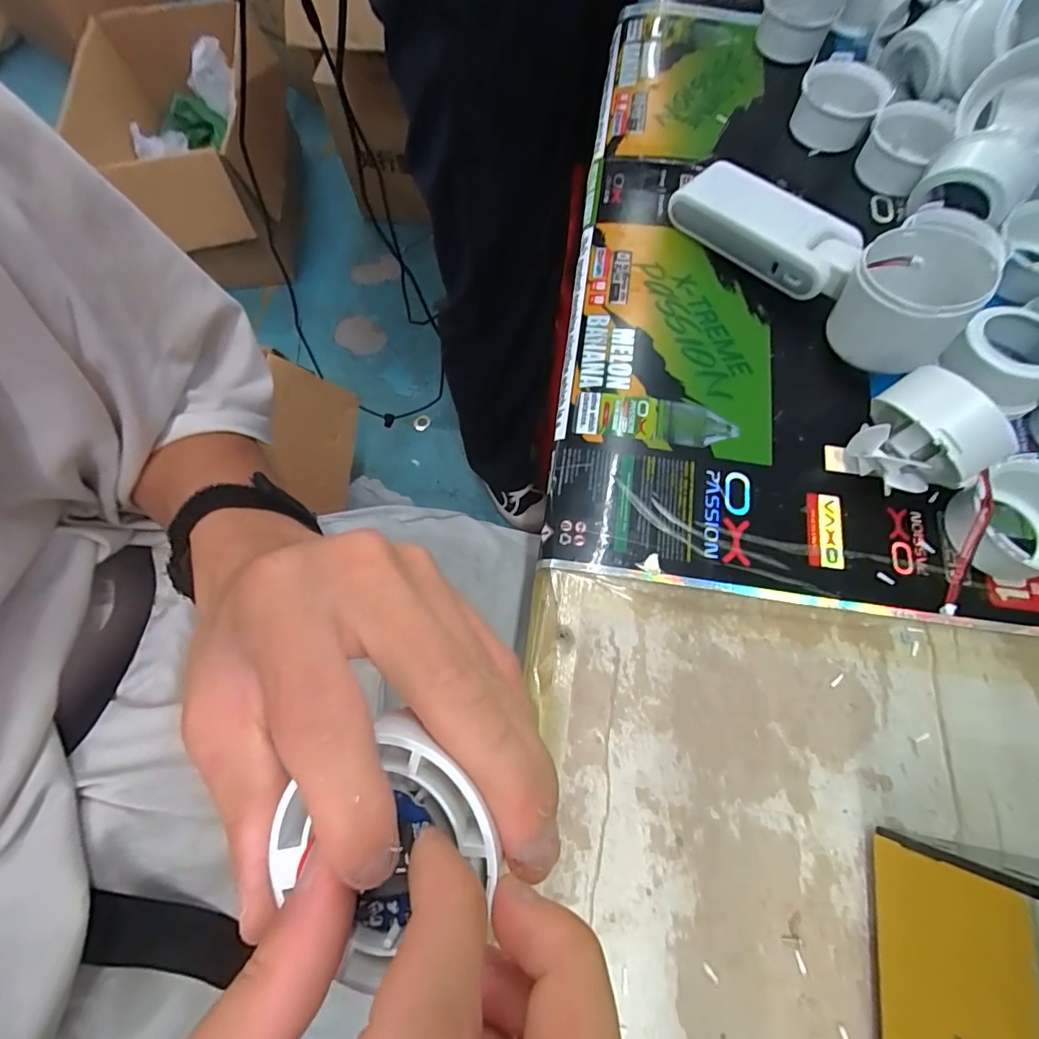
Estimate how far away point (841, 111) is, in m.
0.319
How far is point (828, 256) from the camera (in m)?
0.249
